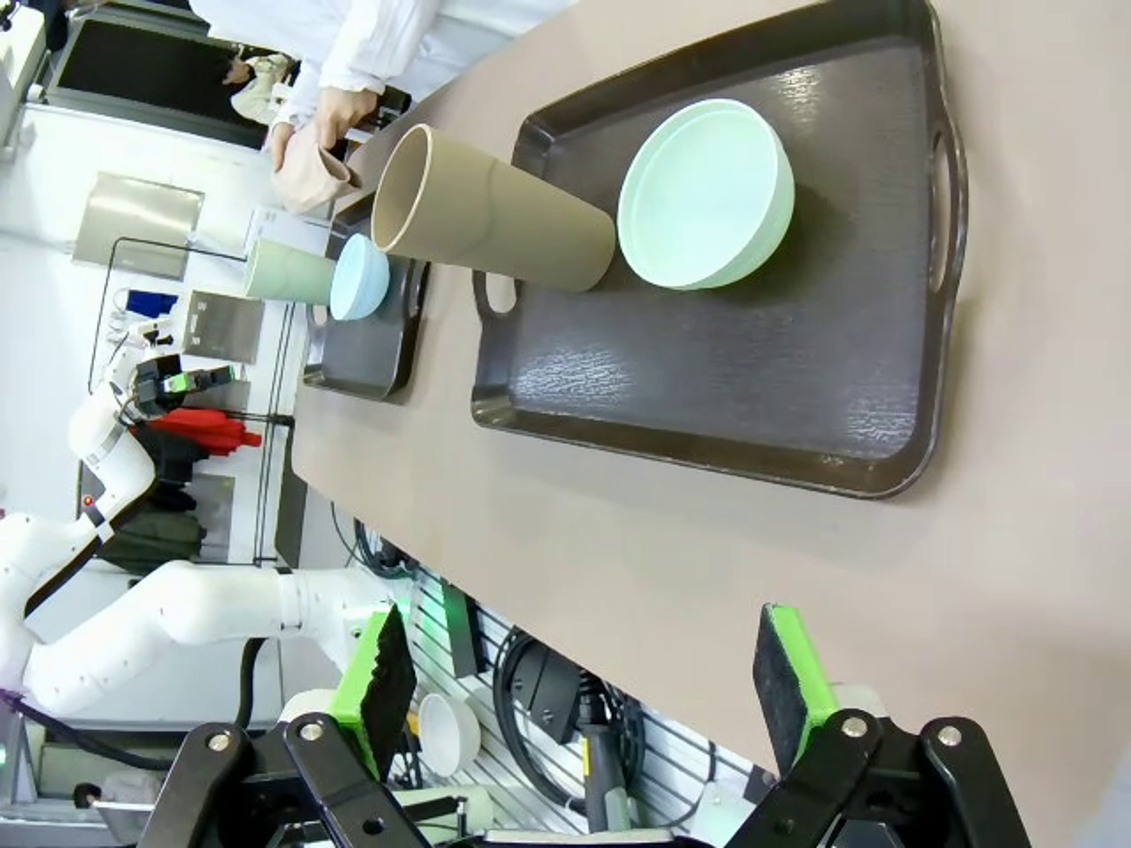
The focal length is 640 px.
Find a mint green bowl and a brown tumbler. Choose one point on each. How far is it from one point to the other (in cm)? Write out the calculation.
Mint green bowl: pixel (704, 211), depth ≈ 37.2 cm
Brown tumbler: pixel (453, 204), depth ≈ 36.2 cm
Difference in the image plane ≈ 15.2 cm
Depth difference = 37.2 − 36.2 = 1.0 cm
Straight-line distance = √(difference in the image plane² + depth difference²) = √(15.2² + 1.0²) = 15.2 cm
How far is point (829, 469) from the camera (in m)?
0.308
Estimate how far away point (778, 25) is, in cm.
32.9
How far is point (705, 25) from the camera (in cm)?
40.9
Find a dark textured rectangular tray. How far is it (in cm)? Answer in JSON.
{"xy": [796, 375], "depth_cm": 33.5}
